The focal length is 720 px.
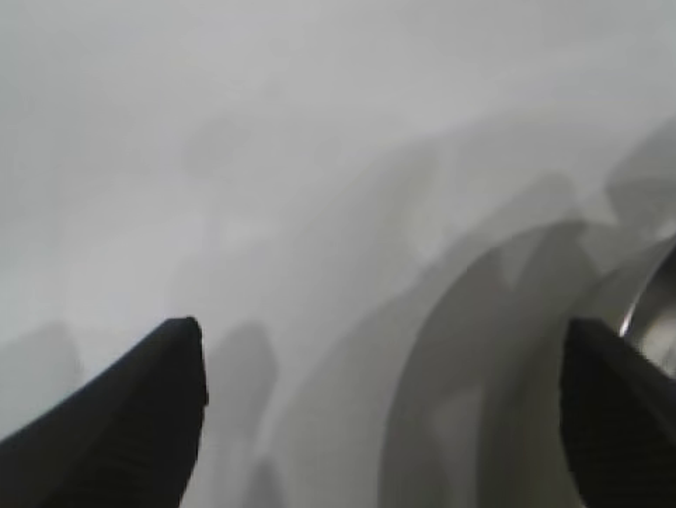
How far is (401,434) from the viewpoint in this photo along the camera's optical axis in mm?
269

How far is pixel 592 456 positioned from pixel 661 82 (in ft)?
1.072

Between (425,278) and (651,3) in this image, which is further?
(651,3)

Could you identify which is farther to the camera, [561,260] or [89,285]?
[561,260]

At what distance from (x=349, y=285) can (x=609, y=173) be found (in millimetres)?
154

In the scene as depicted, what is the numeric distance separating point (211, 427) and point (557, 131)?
0.872 ft

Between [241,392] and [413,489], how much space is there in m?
0.073

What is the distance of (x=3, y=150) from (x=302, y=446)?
0.443 ft

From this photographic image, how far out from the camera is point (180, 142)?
10.07 inches

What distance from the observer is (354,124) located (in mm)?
289

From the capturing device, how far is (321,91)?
11.23 inches

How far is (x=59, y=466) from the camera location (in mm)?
81

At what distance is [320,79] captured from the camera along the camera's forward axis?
28.7cm

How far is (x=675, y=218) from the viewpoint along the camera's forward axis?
1.164 ft

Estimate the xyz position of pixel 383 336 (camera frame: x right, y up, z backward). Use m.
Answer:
(0.017, -0.031, -0.275)

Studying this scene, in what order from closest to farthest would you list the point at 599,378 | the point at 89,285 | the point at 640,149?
the point at 599,378 < the point at 89,285 < the point at 640,149

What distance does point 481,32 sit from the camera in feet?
1.081

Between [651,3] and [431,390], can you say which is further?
[651,3]

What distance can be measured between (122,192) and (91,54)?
1.94 inches

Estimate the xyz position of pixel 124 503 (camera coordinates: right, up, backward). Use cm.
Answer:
(-2.3, -2.7, -8.4)

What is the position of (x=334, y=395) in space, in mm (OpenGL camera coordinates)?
(-1, -50, -261)

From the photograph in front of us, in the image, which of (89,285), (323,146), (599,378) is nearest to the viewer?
(599,378)

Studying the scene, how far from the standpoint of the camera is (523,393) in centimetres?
28.9
